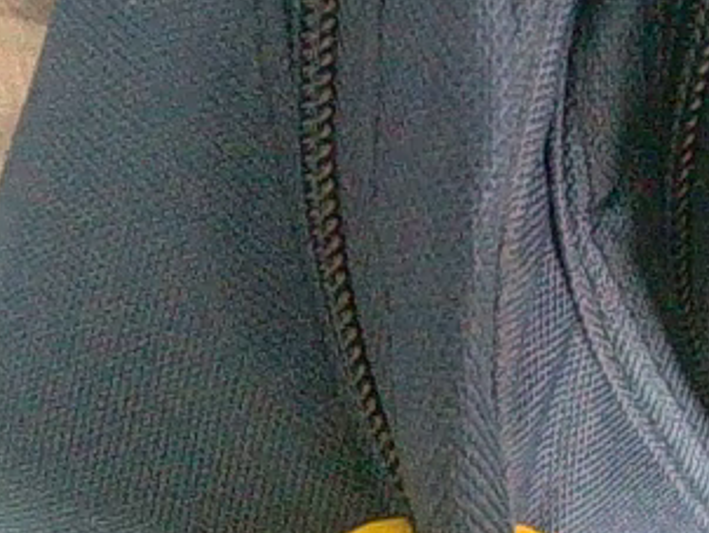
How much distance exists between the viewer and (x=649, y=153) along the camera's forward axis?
9.9 cm

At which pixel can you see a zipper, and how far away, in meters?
[325, 146], 0.092 meters

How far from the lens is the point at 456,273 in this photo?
0.081 m

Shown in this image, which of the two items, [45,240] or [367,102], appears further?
[45,240]

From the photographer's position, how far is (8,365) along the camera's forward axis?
11.5 cm

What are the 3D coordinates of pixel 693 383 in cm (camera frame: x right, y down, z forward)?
(4.2, 1.4, 11.0)

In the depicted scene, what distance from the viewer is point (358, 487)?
0.107 m

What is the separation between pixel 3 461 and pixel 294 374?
0.134 feet

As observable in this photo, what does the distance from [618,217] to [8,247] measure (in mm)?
71

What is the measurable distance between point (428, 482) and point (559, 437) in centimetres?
3.2

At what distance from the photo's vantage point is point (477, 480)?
0.262 ft

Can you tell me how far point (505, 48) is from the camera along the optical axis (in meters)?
0.080

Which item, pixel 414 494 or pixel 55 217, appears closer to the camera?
pixel 414 494

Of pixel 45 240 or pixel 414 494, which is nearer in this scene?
pixel 414 494

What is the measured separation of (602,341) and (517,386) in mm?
12

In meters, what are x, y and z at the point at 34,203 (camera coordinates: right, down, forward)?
(-0.037, -0.007, 0.109)

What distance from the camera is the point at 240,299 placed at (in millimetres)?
106

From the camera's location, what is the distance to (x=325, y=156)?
0.303 feet
